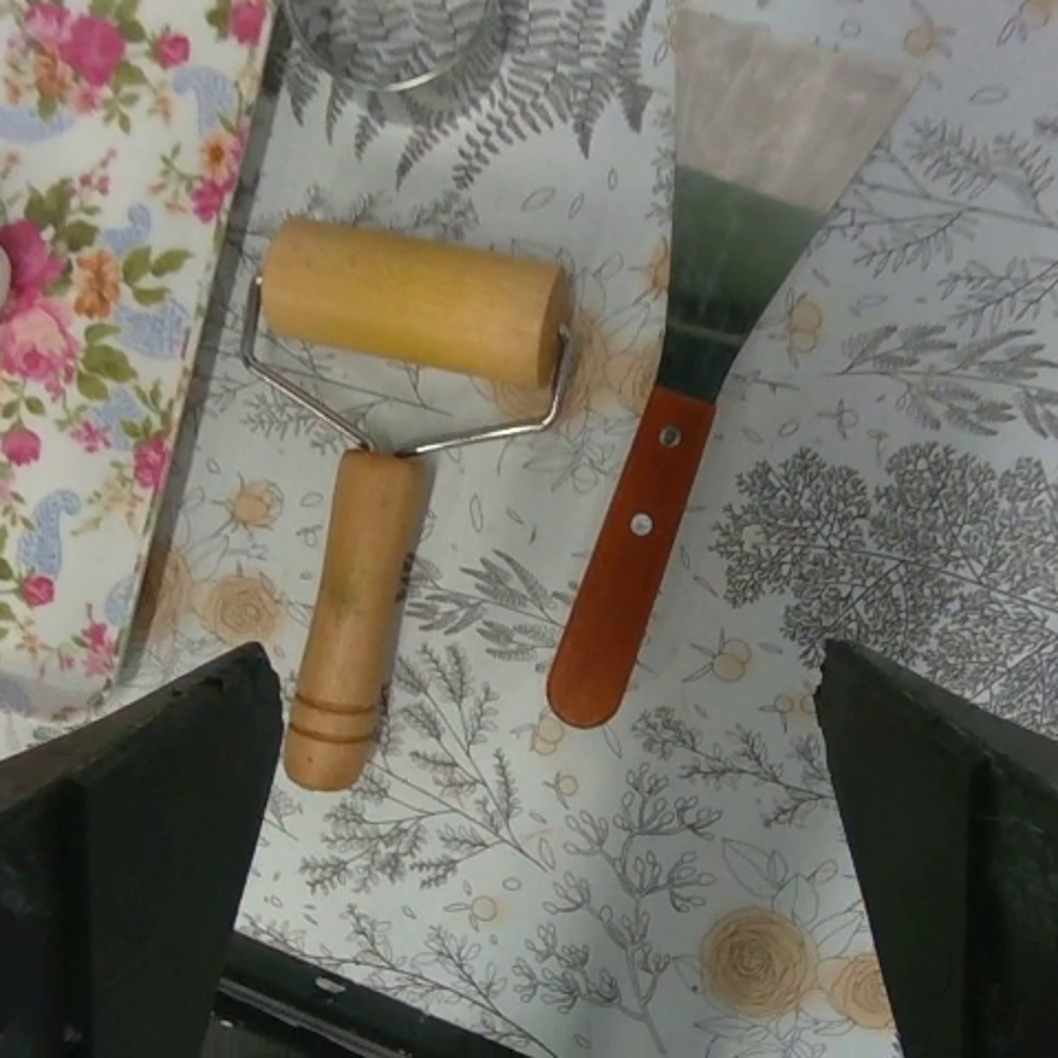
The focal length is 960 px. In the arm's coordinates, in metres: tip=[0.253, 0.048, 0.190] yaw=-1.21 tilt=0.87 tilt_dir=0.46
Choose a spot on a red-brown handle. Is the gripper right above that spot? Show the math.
Red-brown handle: pixel (594, 666)
Where the gripper would land: (618, 590)
Error right in the picture ≈ -0.009 m
Error up in the picture ≈ -0.026 m
Picture right, in the arm's axes = (cos(yaw), sin(yaw)) = (cos(-1.21), sin(-1.21)) = (0.353, -0.936)
Picture up, in the arm's axes = (-sin(yaw), cos(yaw)) = (0.936, 0.353)
Move = error right × picture right + error up × picture up = -0.009 × (0.353, -0.936) + (-0.026) × (0.936, 0.353) = (-0.028, -0.001) m
Goal = tip + move = (0.253, 0.048) + (-0.028, -0.001) = (0.225, 0.047) m
Length of the move = √((-0.028)² + (-0.001)²) = 0.028 m
Lined up (within 0.02 m)? 0.028 ≥ 0.02, so no
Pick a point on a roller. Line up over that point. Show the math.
Roller: pixel (366, 292)
Where the gripper would land: (618, 590)
Error right in the picture ≈ -0.076 m
Error up in the picture ≈ 0.095 m
Picture right, in the arm's axes = (cos(yaw), sin(yaw)) = (cos(-1.21), sin(-1.21)) = (0.353, -0.936)
Picture up, in the arm's axes = (-sin(yaw), cos(yaw)) = (0.936, 0.353)
Move = error right × picture right + error up × picture up = -0.076 × (0.353, -0.936) + 0.095 × (0.936, 0.353) = (0.062, 0.105) m
Goal = tip + move = (0.253, 0.048) + (0.062, 0.105) = (0.315, 0.153) m
Length of the move = √(0.062² + 0.105²) = 0.122 m
Lined up to begin with (within 0.02 m)? 0.122 ≥ 0.02, so no
